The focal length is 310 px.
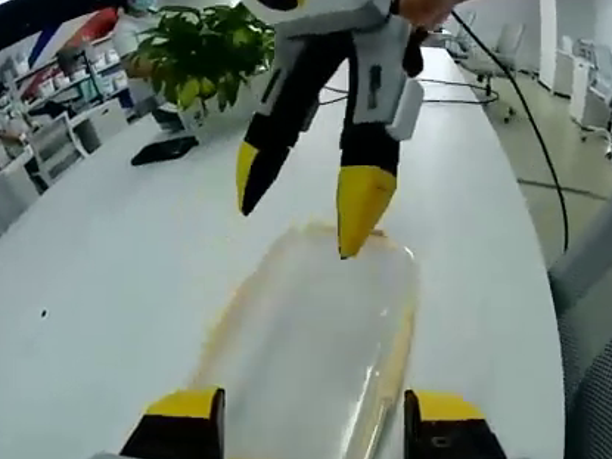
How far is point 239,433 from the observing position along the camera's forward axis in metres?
0.19

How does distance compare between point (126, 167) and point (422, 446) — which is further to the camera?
point (126, 167)

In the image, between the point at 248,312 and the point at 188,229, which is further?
the point at 188,229

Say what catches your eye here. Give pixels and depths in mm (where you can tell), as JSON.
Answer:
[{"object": "potted plant", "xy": [201, 52], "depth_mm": 558}, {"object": "clear plastic container", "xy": [314, 346]}, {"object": "white table", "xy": [71, 310], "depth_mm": 312}]

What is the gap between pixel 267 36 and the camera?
592mm

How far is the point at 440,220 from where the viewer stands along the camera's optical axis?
0.33m

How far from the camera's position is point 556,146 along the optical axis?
6.974ft

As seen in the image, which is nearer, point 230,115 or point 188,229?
point 188,229

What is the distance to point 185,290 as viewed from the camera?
1.020ft

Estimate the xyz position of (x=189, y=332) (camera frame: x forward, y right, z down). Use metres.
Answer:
(0.266, -0.110, 0.095)

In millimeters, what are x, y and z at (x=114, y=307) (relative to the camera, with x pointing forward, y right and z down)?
(305, -223, 87)

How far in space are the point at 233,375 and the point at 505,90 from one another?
184.77 inches

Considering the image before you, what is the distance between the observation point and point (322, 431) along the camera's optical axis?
0.18 meters

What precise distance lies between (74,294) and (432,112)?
0.72m

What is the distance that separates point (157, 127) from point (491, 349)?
1.02m

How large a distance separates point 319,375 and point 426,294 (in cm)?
11.9

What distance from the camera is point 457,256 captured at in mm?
287

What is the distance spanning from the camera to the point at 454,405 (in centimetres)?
8.4
